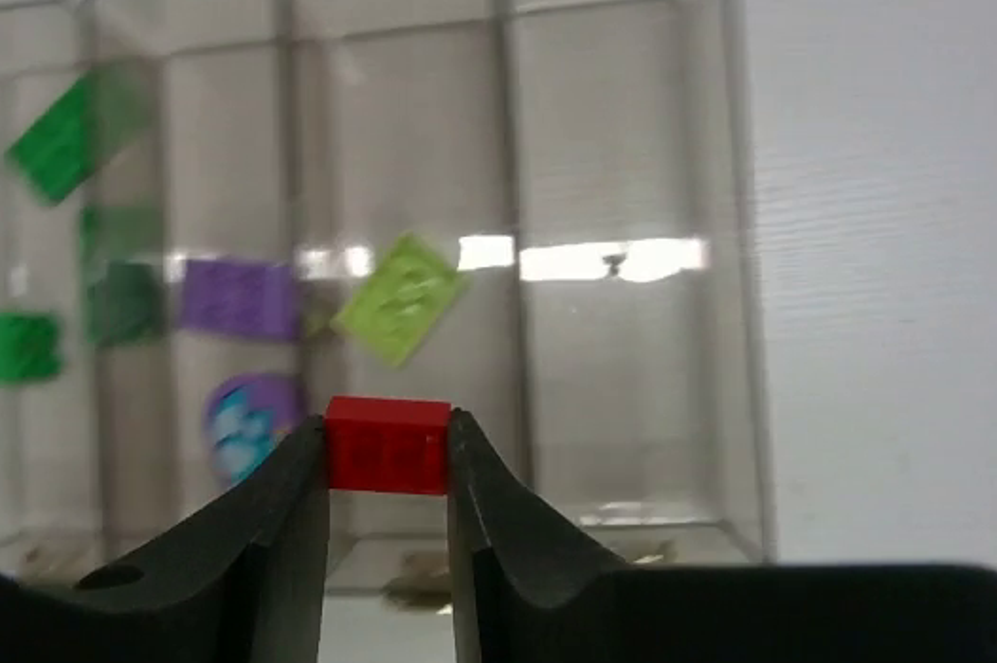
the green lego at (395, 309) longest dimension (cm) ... 5
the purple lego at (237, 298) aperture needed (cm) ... 3
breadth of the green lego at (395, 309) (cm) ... 3
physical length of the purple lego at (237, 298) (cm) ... 5
